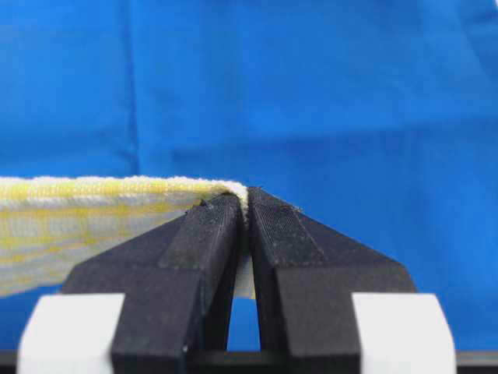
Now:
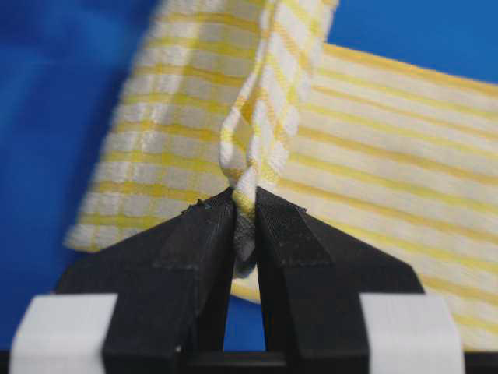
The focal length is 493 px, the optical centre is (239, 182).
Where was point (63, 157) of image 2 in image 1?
out of view
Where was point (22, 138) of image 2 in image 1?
out of view
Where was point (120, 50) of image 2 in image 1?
out of view
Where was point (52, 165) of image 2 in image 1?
out of view
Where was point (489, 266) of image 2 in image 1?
out of view
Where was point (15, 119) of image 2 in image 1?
out of view
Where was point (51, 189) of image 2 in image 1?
out of view
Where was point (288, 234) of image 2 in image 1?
on the gripper
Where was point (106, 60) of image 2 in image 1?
out of view
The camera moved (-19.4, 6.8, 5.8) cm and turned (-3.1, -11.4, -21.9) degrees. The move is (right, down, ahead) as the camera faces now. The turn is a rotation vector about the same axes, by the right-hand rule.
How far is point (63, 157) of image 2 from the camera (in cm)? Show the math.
In image 1: out of view, so can't triangulate
Depth by eye ≈ 22.8 cm
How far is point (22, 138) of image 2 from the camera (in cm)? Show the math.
In image 1: out of view, so can't triangulate
Depth by eye ≈ 22.9 cm
